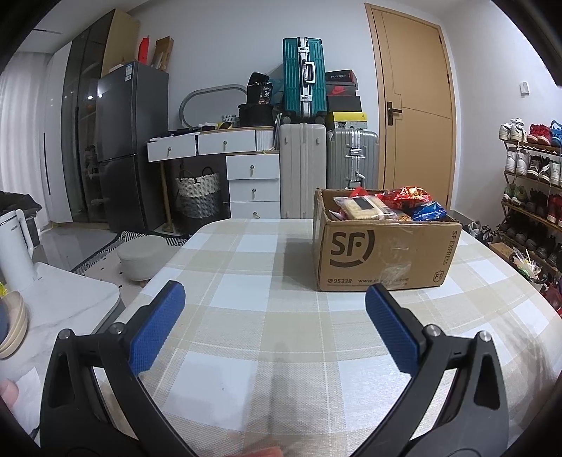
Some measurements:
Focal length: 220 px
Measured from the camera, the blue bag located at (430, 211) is 0.249 m away.
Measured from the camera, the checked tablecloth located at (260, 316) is 0.243 m away.
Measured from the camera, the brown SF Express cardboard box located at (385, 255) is 0.236 m away.
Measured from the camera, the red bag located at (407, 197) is 0.259 m away.
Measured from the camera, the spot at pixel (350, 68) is 1.621 m away.
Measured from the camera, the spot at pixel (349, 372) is 0.162 m away.
